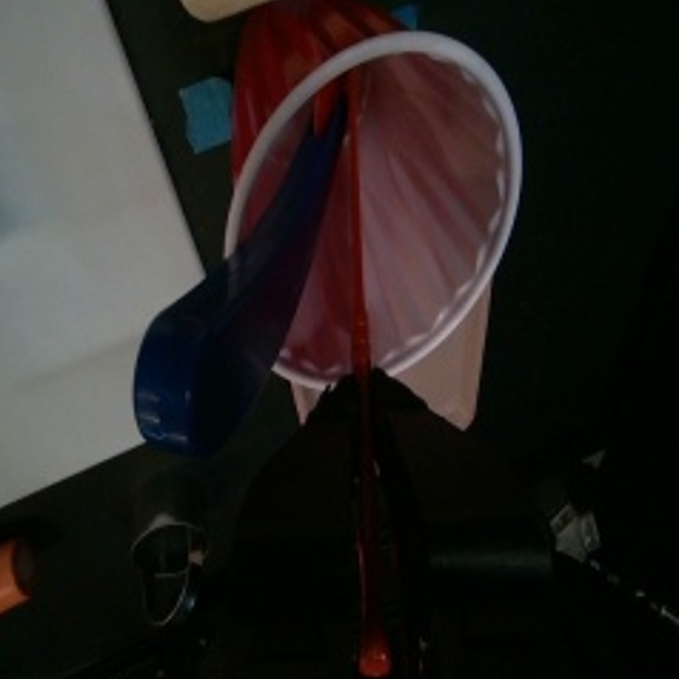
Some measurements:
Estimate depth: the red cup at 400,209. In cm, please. 19.1 cm
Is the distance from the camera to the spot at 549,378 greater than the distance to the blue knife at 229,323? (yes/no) yes
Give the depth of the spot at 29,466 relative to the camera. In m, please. 0.299 m
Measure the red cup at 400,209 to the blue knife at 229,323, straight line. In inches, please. 4.4 in
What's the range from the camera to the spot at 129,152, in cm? 21.6 cm
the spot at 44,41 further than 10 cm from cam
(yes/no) yes
